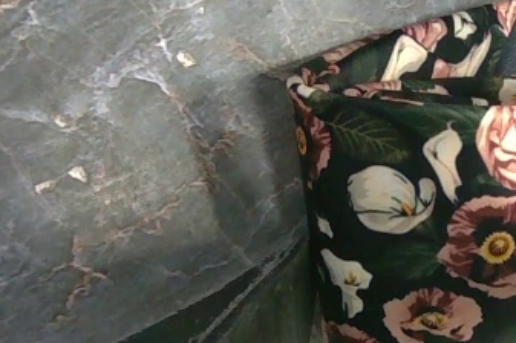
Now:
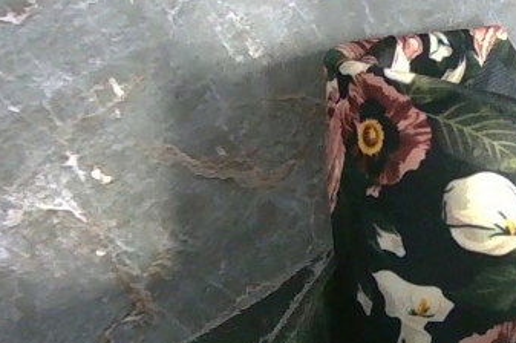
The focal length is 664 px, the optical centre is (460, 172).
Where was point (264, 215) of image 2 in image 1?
hidden
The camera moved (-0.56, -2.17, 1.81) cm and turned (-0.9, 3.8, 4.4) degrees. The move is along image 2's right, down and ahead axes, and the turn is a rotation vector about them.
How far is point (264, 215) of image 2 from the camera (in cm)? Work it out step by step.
Match in image 1: hidden, so can't triangulate
Depth by eye ≈ 14.0 cm
